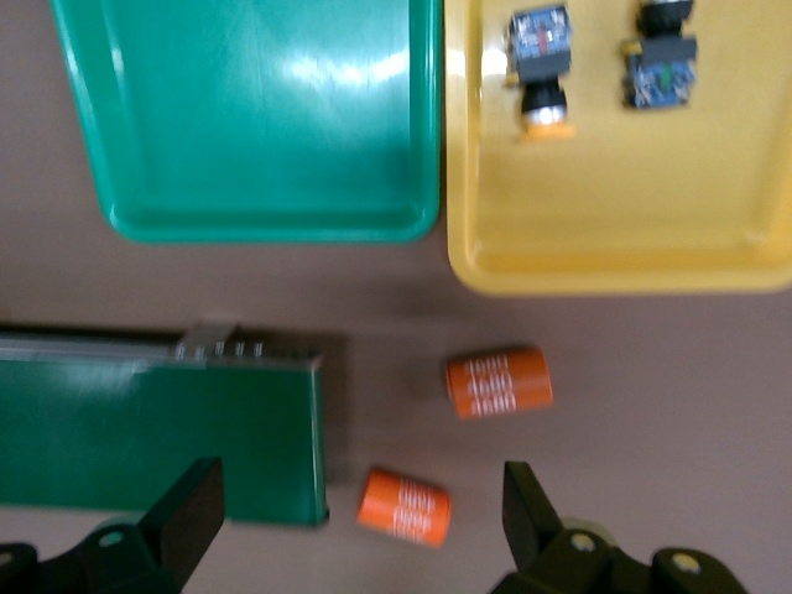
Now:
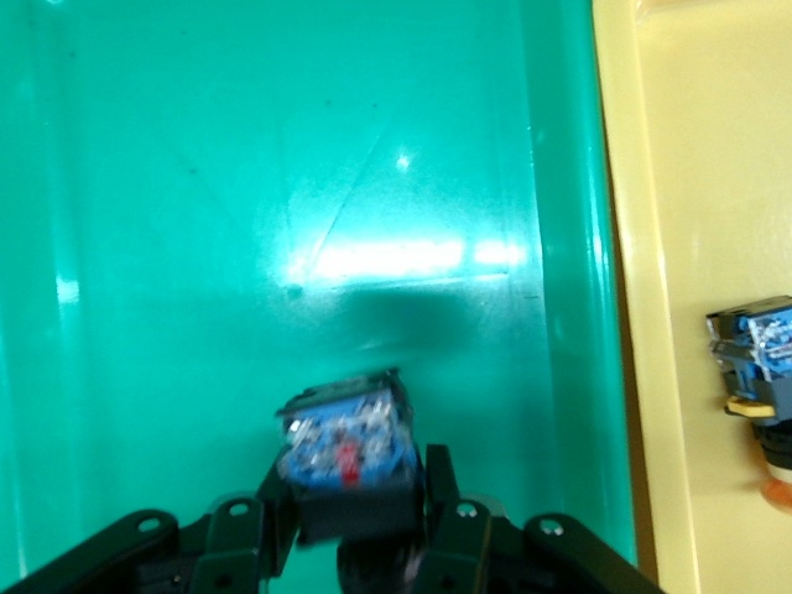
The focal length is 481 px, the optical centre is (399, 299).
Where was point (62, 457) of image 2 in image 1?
[112, 93]
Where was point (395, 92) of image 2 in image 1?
out of view
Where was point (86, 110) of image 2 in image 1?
out of view
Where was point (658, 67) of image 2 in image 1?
out of view
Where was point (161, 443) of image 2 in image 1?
[171, 89]
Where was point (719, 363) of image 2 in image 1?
[509, 57]
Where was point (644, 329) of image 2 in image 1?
[454, 22]
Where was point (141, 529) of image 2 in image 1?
on the gripper
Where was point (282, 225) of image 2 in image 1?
out of view
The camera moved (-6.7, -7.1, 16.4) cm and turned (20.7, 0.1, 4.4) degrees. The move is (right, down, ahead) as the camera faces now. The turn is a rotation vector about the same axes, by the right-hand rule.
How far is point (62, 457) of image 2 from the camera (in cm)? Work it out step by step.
Match in image 1: (112, 93)
Lens distortion: small
Corrected for the turn = (112, 93) rotated by (-20.7, -0.1, -4.4) degrees = (124, 298)
Disparity in y = 298 - 457 = -159 px
Pixels from centre = 298 - 299 = -1 px
Depth = (focal length * move down - pixels from centre * move ahead) / disparity = (481 * (-7.1) - (-1) * 16.4) / (-159) = (-3415.1 - (-16.4)) / (-159) = -3398.7 / (-159) = 21.4 cm
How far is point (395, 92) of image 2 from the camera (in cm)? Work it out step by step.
Match in image 1: out of view, so can't triangulate
Depth by eye ≈ 20.2 cm
